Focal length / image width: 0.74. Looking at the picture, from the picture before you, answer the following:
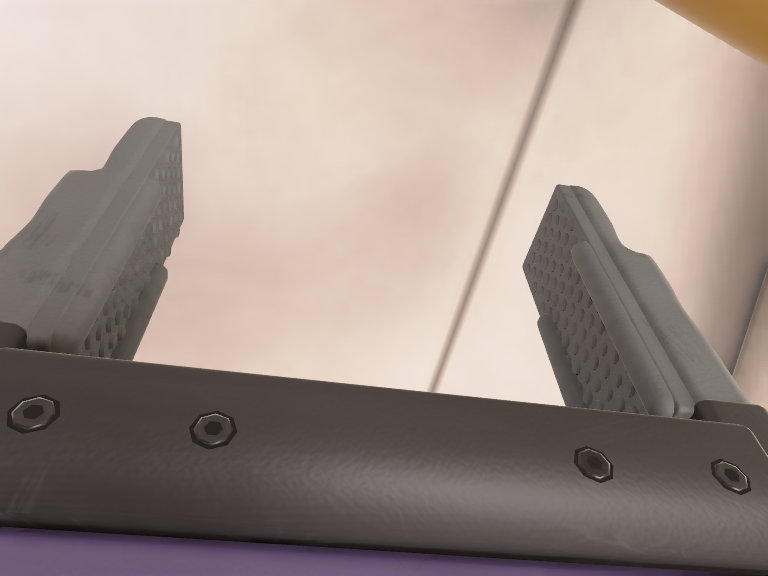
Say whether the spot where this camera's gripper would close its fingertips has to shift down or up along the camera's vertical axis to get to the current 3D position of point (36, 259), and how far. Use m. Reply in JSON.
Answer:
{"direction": "down", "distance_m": 0.019}

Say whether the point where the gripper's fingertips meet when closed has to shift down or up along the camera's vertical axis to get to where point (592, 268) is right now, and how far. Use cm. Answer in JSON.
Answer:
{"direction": "down", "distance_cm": 1.9}

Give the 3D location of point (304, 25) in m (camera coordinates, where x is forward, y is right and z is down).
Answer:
(0.165, -0.023, -0.076)

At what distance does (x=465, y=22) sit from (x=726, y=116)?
0.093m

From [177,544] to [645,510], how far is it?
1.92 inches

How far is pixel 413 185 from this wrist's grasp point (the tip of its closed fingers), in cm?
5.0

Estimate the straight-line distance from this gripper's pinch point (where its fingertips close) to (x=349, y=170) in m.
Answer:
0.046

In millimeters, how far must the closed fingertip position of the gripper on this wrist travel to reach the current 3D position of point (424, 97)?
49

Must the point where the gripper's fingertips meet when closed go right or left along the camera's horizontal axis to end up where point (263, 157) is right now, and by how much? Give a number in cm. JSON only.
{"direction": "left", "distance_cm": 3.6}

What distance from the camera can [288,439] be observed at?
6.1cm

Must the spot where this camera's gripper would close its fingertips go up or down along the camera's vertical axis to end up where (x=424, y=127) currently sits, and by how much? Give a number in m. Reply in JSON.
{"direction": "up", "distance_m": 0.029}

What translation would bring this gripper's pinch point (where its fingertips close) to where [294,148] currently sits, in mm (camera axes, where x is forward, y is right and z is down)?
(37, -25, -23)

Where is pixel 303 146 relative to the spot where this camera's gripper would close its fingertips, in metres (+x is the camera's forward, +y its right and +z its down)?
(0.036, -0.022, -0.024)

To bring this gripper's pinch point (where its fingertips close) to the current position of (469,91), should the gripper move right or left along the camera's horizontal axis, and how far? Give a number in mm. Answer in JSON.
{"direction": "right", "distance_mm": 31}

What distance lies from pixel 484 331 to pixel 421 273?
0.042 meters

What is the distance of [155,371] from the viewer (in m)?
0.065

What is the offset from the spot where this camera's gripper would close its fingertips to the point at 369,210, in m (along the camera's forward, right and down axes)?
(0.052, -0.001, -0.005)

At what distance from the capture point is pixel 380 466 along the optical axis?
0.061 metres

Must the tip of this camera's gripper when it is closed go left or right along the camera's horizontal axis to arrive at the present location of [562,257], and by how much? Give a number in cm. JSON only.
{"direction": "right", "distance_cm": 4.8}

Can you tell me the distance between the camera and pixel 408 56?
0.171 metres
